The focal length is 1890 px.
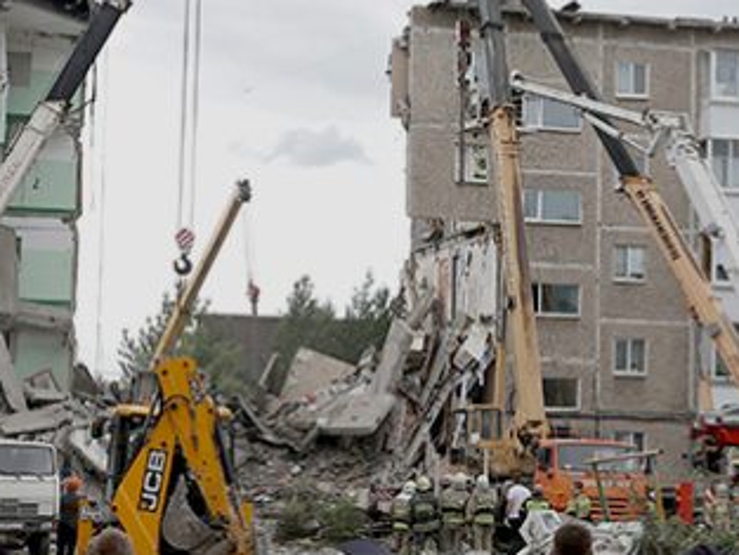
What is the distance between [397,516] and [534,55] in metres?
23.0

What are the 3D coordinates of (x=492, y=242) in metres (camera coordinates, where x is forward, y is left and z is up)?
(47.49, -3.09, 0.89)

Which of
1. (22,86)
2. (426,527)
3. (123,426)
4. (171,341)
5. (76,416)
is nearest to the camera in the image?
(123,426)

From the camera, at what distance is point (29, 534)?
111 feet

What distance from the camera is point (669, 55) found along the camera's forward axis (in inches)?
2111

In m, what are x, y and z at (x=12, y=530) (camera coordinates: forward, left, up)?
(33.58, 6.27, -4.46)

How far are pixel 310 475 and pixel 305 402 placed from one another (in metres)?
5.65

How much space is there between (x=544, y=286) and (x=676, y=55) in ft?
25.5

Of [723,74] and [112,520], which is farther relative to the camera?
[723,74]

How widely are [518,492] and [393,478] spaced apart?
12823mm

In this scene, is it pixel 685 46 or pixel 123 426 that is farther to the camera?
pixel 685 46

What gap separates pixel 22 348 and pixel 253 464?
387 inches

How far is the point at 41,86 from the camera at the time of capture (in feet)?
189

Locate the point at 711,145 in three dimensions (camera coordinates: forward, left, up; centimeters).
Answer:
(5343, -976, 378)

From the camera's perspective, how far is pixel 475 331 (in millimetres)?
47502

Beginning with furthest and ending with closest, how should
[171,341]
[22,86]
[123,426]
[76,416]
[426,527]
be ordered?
[22,86] → [76,416] → [171,341] → [426,527] → [123,426]

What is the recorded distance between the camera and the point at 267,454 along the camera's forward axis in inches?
1963

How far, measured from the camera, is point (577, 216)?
52.6 m

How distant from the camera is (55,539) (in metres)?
33.9

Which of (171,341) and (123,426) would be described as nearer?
(123,426)

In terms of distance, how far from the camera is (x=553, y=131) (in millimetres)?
52813

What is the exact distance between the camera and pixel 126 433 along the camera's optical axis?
23.1m

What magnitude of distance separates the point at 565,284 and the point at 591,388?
9.79 feet
